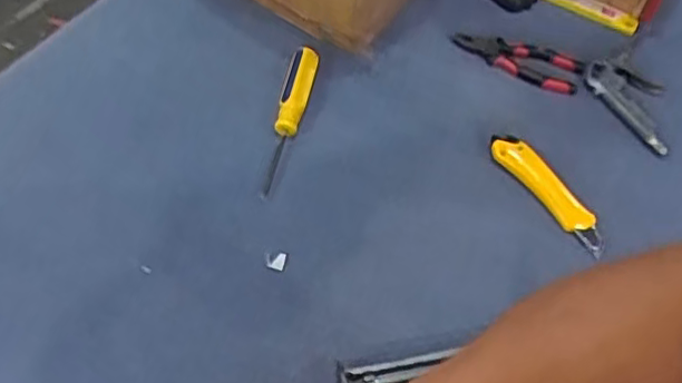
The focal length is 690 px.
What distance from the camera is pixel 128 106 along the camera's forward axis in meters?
0.770

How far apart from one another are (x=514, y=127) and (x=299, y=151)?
0.775ft

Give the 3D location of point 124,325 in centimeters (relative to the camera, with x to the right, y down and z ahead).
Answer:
(-19.9, 12.3, 64.1)

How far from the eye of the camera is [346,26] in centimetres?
79.3

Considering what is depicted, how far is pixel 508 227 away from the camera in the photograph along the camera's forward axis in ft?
2.320

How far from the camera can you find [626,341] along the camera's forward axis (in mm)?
323

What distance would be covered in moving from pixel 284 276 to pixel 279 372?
0.301ft

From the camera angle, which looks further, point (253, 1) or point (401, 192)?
point (253, 1)

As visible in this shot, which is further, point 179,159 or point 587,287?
point 179,159

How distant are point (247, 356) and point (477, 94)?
0.389m

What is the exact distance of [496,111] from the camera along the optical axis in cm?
76.9

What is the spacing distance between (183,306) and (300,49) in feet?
1.071

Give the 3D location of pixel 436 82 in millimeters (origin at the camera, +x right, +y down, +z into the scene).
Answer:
(110, -125, 796)

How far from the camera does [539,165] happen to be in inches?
28.75

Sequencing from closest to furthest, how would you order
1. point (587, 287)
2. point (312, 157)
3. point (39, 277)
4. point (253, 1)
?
point (587, 287) → point (39, 277) → point (312, 157) → point (253, 1)

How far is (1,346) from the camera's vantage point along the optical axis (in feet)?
2.083

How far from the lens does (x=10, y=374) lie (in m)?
0.619

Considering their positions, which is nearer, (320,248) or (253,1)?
(320,248)

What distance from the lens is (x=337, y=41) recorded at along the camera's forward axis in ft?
2.699

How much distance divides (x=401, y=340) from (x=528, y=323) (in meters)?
0.335

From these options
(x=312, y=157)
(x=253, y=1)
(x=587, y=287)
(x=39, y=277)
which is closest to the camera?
(x=587, y=287)

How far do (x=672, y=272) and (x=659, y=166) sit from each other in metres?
0.450

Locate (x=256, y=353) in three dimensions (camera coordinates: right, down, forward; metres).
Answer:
(-0.076, 0.147, 0.630)
